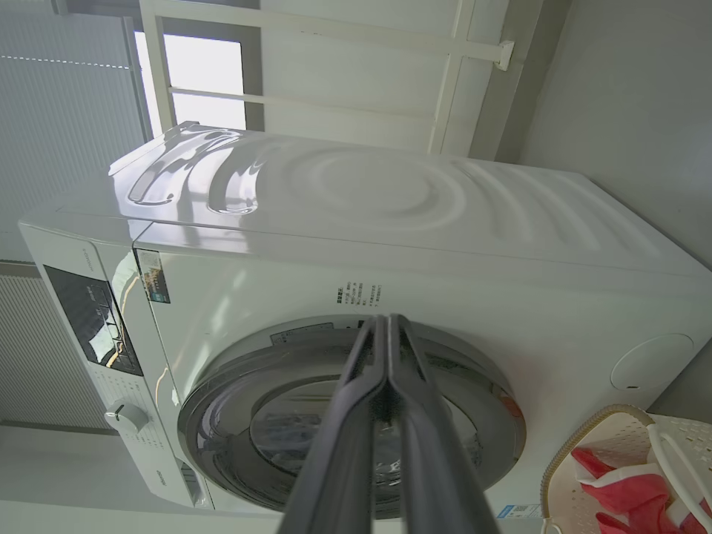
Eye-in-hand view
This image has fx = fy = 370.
Query: Depth of pixel column 633, row 221 from the viewer in inches? Just the number.
Result: 24.3
Query: Pixel column 125, row 181 is how far from the camera in inches? Just the number.
Result: 20.8
Query: What distance separates pixel column 124, row 322 from pixel column 633, row 221 in inches? Just the number.
Result: 31.6
Query: Depth estimate for pixel column 189, row 296, please. (in inches) Just the number.
Result: 16.5
Query: In three-dimensional space, how far apart are pixel column 674, row 408 and pixel column 125, row 181 in inches? Just the number.
Result: 34.7
Query: What's the front-to-back distance from pixel column 257, row 363 to pixel column 674, row 408, relative to the camera in inches? Just the number.
Result: 4.0
